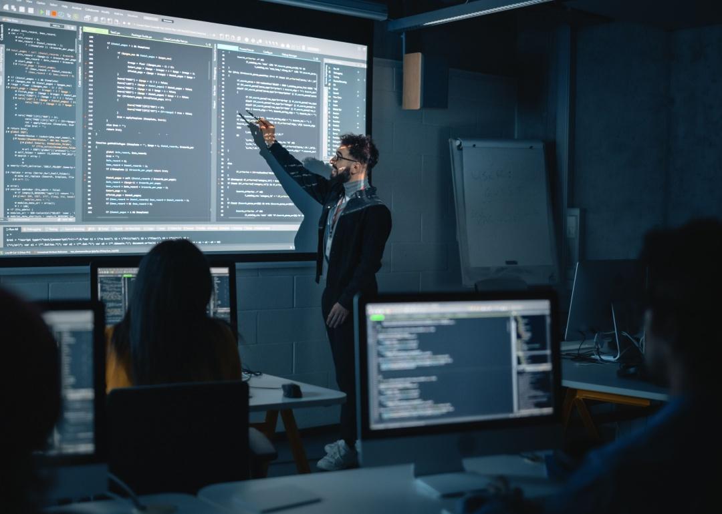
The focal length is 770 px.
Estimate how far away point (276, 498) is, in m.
1.550
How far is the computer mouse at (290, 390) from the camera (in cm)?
260.7
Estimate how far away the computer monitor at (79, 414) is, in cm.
140.3
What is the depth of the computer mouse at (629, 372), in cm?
298.0
